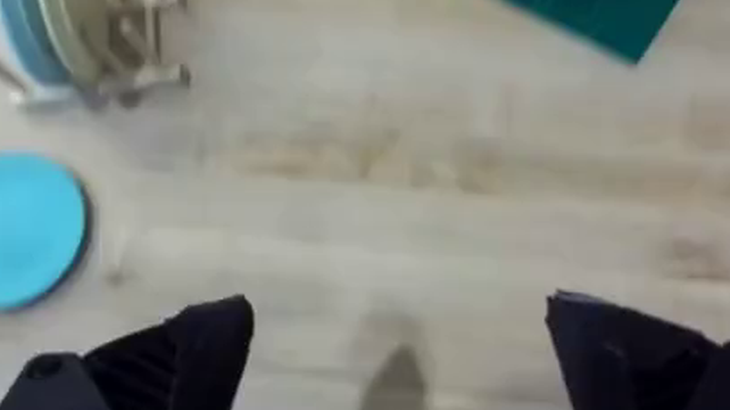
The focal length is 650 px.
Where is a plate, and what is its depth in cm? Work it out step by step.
Pixel: (8, 211)
Endpoints: (6, 154), (6, 309)
Size in pixels = 309 - 154 = 155 px
Actual size ≈ 11.4 cm
Distance = focal length · actual size / size in pixels = 650 · 11.4 / 155 = 47.8 cm
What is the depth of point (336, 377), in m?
0.419
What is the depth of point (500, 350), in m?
0.415
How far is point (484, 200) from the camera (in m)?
0.440
